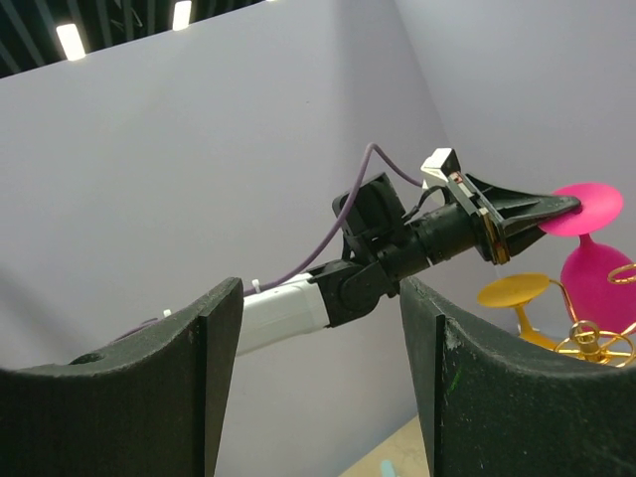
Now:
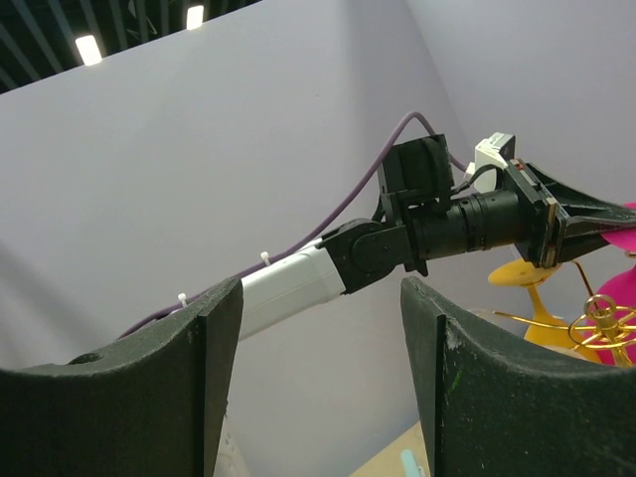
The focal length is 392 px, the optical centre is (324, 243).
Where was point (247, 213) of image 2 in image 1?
[234, 217]
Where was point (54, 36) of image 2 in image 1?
[34, 24]
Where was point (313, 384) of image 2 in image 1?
[295, 391]
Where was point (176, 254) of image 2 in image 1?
[159, 257]
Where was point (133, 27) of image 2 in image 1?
[118, 18]
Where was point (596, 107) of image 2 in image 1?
[580, 128]
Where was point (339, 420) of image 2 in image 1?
[319, 428]
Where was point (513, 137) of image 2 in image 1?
moved
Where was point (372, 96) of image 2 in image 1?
[362, 105]
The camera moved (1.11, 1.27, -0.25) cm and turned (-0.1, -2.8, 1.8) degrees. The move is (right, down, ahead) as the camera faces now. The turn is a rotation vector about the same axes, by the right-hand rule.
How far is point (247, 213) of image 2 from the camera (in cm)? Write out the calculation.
Match in image 1: (234, 217)
Lens distortion: small
Corrected for the turn = (234, 217) rotated by (0.1, 2.8, -1.8) degrees = (253, 219)
Shift in x = 253 − 247 = 6 px, too small to triangulate
Depth ≈ 76.7 cm
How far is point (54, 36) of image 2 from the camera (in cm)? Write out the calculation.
Match in image 1: (34, 24)
Lens distortion: small
Corrected for the turn = (34, 24) rotated by (0.1, 2.8, -1.8) degrees = (56, 39)
Shift in y = 39 − 36 = 3 px, too small to triangulate
Depth ≈ 225.0 cm
